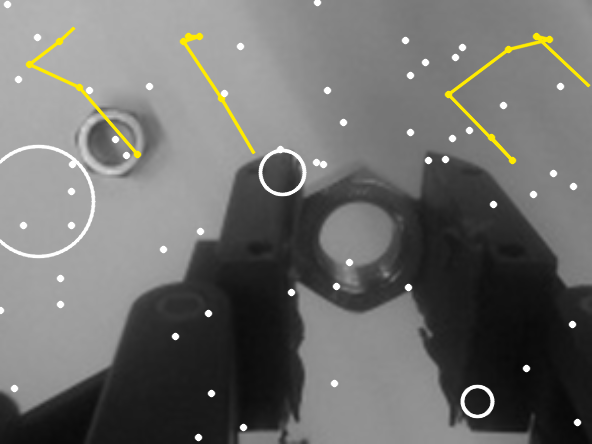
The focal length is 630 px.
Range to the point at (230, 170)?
0.209 meters
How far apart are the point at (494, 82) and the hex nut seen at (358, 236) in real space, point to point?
0.069 meters
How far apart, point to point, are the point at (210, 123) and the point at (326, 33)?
0.049 meters
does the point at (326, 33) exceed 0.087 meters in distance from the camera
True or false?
true
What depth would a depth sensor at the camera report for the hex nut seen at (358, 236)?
0.214 meters
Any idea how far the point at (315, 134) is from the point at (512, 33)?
0.075 meters
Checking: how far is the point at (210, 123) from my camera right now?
0.207 meters
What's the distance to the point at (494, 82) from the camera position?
0.210 meters
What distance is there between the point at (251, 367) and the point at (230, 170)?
0.134 meters
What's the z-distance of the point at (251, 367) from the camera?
0.081 meters
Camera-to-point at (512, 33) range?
0.208 meters
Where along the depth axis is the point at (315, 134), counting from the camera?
0.210 meters
